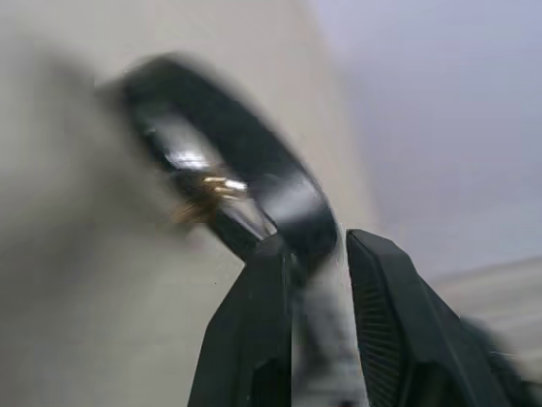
The surface at x=427, y=311 appears at a camera distance of 6.6 cm.
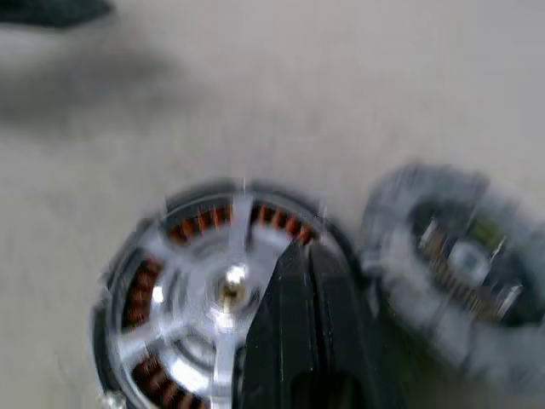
The shiny silver spoked rotor at x=214, y=298 appears at a camera distance of 10.8 cm.
